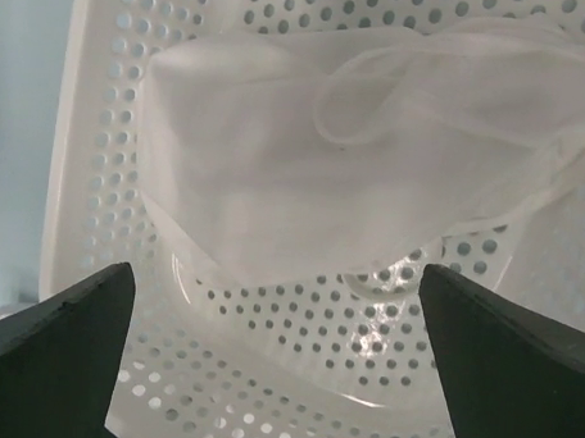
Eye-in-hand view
Ranking the point at 63,0 and the basket at pixel 108,58 by distance from the camera, which comes out farther? (Use "can't see it" if it's out of view.)
Answer:
the point at 63,0
The point at 187,113 closer than the point at 149,374?
Answer:
yes
